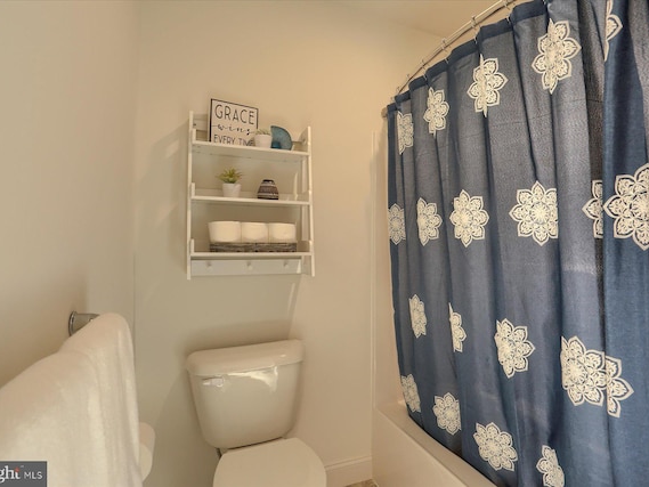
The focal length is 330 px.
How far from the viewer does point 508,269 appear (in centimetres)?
99

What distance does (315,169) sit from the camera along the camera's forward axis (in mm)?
1691

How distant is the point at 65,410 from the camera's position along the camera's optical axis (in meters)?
0.37

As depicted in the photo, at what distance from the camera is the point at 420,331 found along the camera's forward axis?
1.40 metres

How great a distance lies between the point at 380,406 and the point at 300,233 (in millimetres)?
991

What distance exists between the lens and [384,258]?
1771mm

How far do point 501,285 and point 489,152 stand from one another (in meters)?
0.43

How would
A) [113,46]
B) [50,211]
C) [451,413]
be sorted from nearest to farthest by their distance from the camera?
[50,211], [113,46], [451,413]

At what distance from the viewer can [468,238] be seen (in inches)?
44.2

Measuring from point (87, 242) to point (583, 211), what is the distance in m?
1.24

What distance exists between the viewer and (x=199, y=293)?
150cm

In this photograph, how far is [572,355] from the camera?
83 cm

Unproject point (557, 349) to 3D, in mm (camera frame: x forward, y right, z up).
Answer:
(899, 643, -292)

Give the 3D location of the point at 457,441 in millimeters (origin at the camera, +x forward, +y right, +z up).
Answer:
(1278, 520, -771)

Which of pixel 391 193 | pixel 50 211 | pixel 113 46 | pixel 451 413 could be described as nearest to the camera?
pixel 50 211

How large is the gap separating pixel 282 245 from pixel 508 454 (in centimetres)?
110

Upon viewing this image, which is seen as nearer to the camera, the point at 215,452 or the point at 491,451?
the point at 491,451

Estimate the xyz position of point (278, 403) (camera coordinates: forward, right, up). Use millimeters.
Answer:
(1392, -188, -666)

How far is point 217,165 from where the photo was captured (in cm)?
153

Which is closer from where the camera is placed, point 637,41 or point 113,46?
point 637,41

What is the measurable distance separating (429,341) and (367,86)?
53.7 inches

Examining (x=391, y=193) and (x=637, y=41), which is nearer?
(x=637, y=41)

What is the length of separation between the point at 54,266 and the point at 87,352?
0.27 metres
